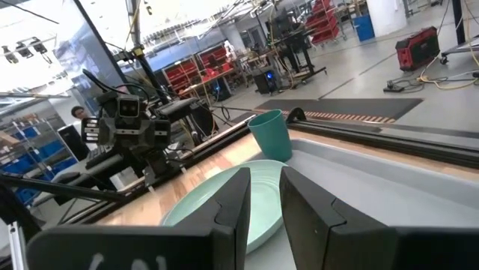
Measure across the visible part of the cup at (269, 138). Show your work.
Real span ~ 7.3 cm
Edge pixels: (257, 143), (287, 132)
Span in the image = sqrt((287 - 257)**2 + (143 - 132)**2) = 32 px
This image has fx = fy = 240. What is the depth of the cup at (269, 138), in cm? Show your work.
Depth = focal length * real span / span in the image = 240 * 7.3 / 32 = 54.8 cm
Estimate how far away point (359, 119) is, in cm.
263.9
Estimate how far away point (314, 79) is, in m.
4.67
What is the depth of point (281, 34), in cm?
509.6
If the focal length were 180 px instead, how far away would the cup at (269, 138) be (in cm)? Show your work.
Depth = focal length * real span / span in the image = 180 * 7.3 / 32 = 41.1 cm
